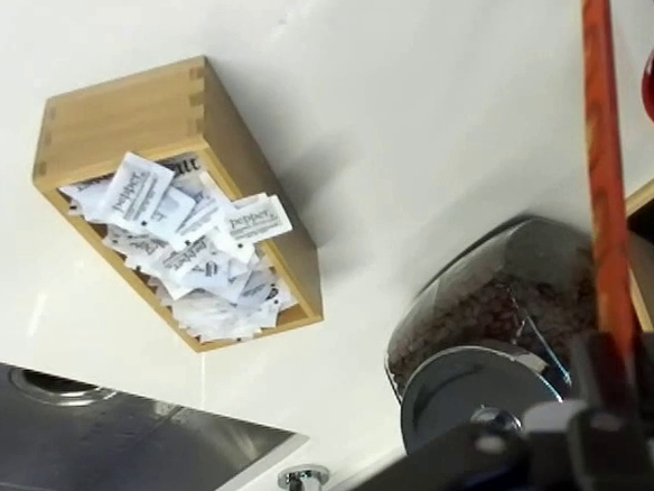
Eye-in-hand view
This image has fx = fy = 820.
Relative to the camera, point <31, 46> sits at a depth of 45.0 centimeters.
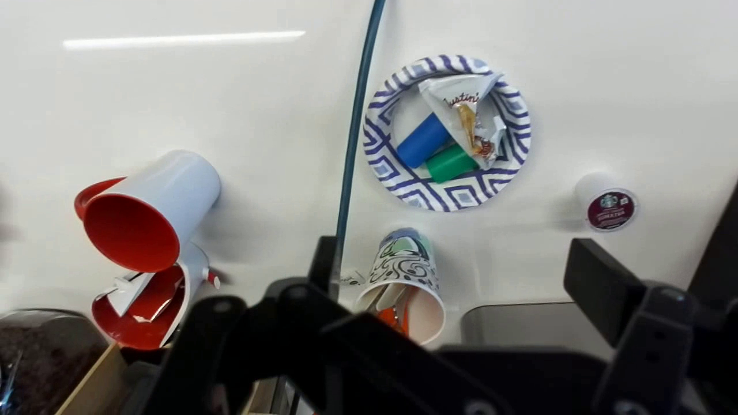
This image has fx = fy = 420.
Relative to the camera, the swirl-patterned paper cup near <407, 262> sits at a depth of 40.8 centimeters.
